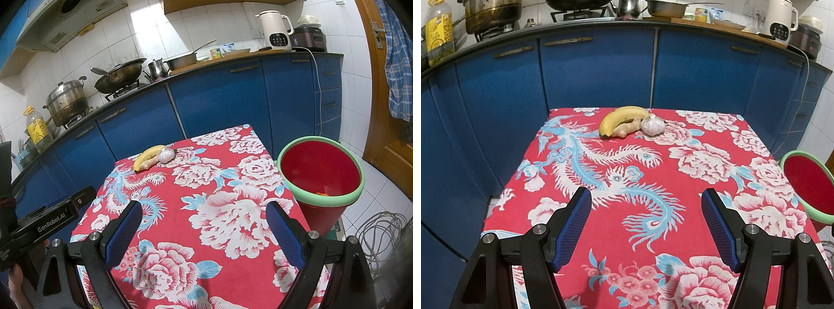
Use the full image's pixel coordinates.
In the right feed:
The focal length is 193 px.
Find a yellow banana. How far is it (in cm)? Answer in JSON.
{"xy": [621, 117], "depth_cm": 45.2}
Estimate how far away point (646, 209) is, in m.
0.28
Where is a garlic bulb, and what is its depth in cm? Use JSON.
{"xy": [652, 125], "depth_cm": 42.2}
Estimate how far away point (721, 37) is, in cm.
59.9
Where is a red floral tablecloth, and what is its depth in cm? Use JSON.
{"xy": [683, 169], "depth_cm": 35.3}
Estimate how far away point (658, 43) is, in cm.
57.9
